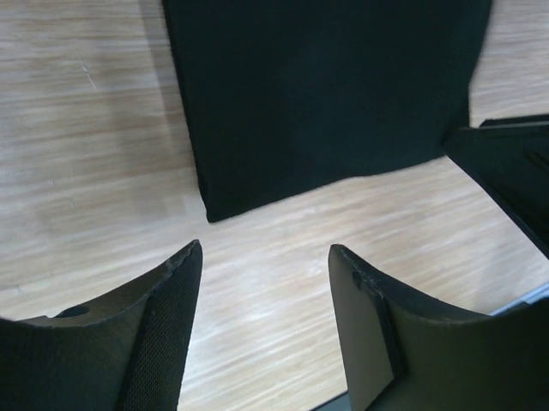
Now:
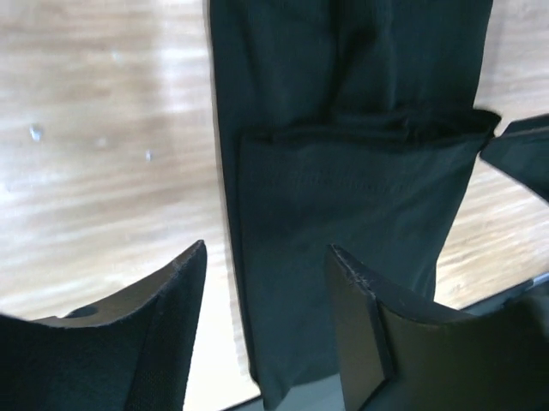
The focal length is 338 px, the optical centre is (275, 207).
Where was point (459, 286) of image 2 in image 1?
hidden
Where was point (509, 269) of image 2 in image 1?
hidden
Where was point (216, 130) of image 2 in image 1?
hidden
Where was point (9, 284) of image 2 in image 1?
out of view
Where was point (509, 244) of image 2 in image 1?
hidden
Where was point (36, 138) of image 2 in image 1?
out of view
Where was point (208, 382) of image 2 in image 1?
out of view
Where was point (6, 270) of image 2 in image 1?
out of view
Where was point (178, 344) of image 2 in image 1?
on the gripper
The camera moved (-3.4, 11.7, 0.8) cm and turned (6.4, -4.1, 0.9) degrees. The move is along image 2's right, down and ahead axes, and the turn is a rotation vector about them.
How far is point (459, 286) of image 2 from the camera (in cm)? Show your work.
Match in image 1: hidden, so can't triangulate
Estimated depth ≈ 31.1 cm
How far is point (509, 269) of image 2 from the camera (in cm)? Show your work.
Match in image 1: hidden, so can't triangulate
Estimated depth ≈ 33.7 cm
